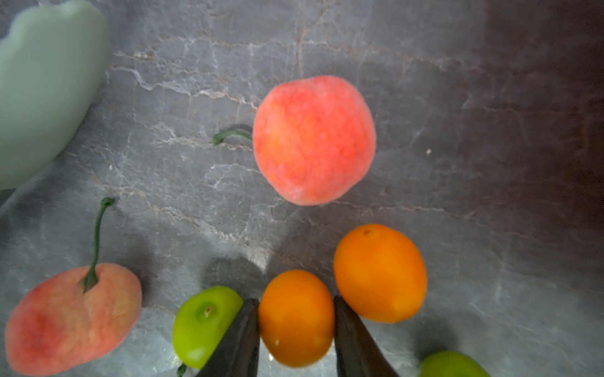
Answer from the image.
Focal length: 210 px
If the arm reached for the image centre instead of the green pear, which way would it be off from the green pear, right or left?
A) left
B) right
B
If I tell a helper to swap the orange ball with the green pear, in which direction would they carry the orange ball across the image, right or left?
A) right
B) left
B
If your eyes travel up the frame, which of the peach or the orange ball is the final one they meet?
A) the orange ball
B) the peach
B
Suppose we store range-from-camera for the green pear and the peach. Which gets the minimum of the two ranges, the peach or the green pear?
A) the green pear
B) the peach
B
